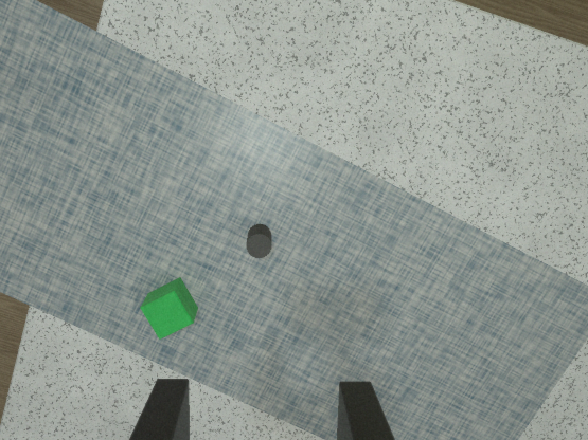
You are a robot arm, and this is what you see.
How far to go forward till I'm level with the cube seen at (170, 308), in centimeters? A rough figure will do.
28
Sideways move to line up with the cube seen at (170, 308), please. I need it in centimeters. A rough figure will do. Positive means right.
-8
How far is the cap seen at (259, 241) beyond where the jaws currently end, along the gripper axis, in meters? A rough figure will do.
0.29
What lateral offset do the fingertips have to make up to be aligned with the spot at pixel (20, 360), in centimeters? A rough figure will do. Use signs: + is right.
-23
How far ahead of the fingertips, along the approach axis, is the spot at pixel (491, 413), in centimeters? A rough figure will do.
32
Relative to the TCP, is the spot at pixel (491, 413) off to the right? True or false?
True
